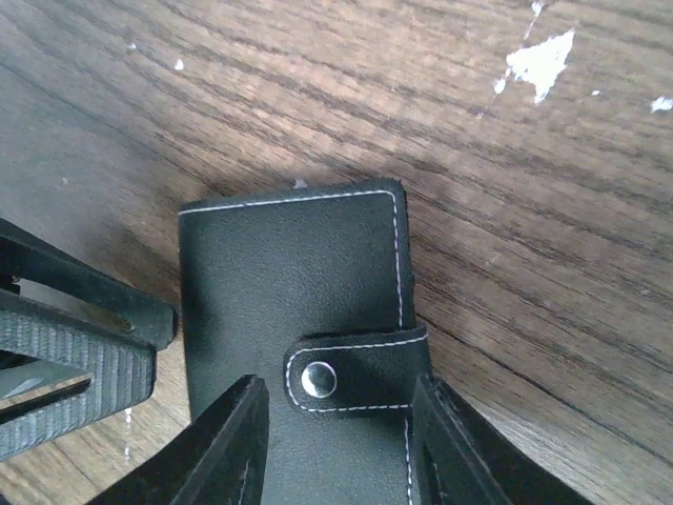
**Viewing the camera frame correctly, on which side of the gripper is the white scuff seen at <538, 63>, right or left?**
Right

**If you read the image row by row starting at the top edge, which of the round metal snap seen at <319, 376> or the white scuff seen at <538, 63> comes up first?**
The white scuff

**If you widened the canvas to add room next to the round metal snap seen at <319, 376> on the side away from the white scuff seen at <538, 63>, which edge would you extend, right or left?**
Left

